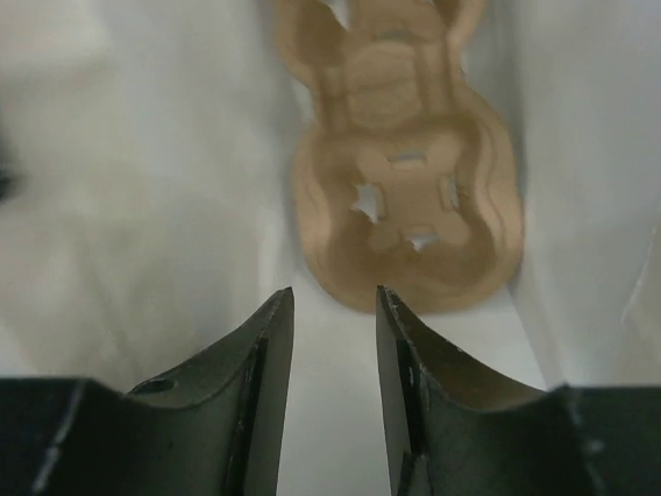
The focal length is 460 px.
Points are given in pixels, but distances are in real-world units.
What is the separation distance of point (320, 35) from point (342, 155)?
33mm

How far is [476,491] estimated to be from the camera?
53 millimetres

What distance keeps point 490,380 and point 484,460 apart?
2.9 centimetres

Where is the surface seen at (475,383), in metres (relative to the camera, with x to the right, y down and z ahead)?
(0.023, 0.022, 0.074)

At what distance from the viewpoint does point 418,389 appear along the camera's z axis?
0.077 metres

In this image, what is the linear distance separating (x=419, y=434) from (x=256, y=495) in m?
0.034

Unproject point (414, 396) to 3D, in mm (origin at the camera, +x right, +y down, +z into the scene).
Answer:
(14, 25, 77)

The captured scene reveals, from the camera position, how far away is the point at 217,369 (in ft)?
0.272

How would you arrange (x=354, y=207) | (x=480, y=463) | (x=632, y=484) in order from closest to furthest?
1. (x=632, y=484)
2. (x=480, y=463)
3. (x=354, y=207)

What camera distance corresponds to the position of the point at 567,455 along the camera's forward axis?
32 millimetres

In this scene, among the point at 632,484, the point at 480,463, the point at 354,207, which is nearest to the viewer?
the point at 632,484

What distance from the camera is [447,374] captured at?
79 millimetres

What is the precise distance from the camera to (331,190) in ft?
0.451

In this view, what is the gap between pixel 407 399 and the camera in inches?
3.20

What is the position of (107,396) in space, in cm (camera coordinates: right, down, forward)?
(-1.8, 1.2, 3.7)

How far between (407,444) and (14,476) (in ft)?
0.208

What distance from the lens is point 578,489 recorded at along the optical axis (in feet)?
0.102

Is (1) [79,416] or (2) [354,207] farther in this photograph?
(2) [354,207]

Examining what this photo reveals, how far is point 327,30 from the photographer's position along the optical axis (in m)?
0.123

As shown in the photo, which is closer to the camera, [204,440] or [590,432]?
[590,432]

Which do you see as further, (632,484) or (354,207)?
(354,207)

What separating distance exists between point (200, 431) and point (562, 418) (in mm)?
38
